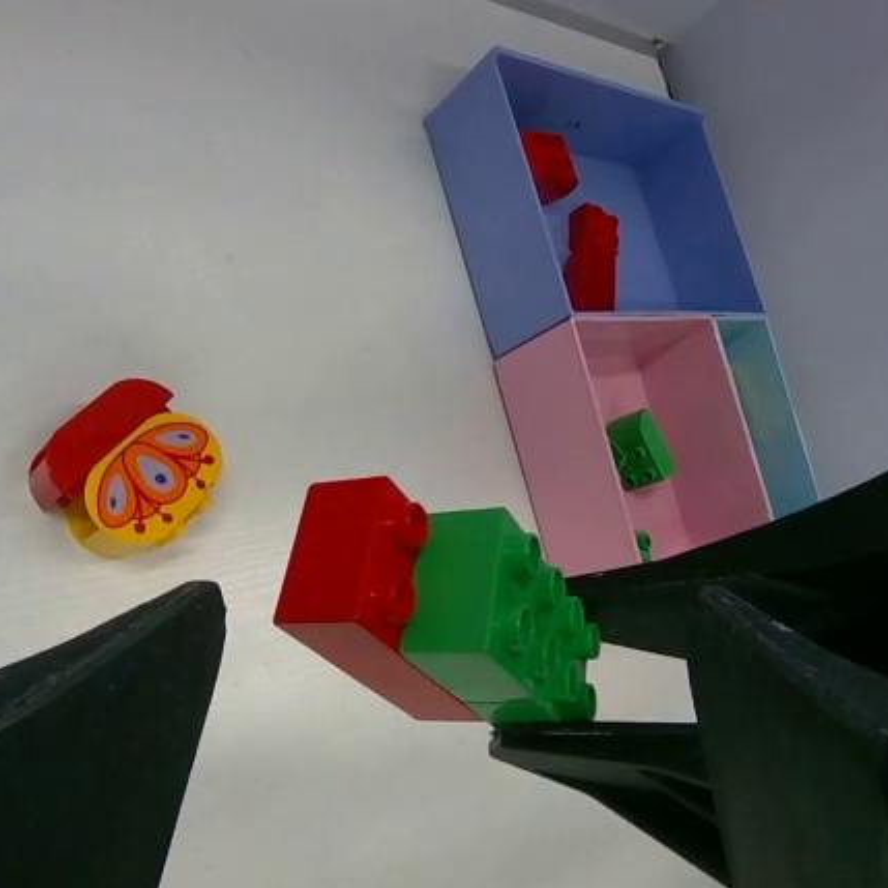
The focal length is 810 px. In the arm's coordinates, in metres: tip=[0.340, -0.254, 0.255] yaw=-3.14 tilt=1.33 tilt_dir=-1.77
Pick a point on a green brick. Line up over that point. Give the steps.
Green brick: pixel (497, 632)
Going straight down, the gripper lands at: (430, 607)
Error right in the picture ≈ 0.010 m
Error up in the picture ≈ -0.005 m
Picture right, in the arm's axes = (cos(yaw), sin(yaw)) = (cos(-3.14), sin(-3.14)) = (-1.000, -0.002)
Picture up, in the arm's axes = (-sin(yaw), cos(yaw)) = (0.002, -1.000)
Move = error right · picture right + error up · picture up = 0.010 · (-1.000, -0.002) + (-0.005) · (0.002, -1.000) = (-0.010, 0.005) m
Target = tip + move = (0.340, -0.254) + (-0.010, 0.005) = (0.330, -0.249) m
Distance to move = √((-0.010)² + 0.005²) = 0.011 m
Already lined up (within 0.02 m)? 0.011 < 0.02, so yes
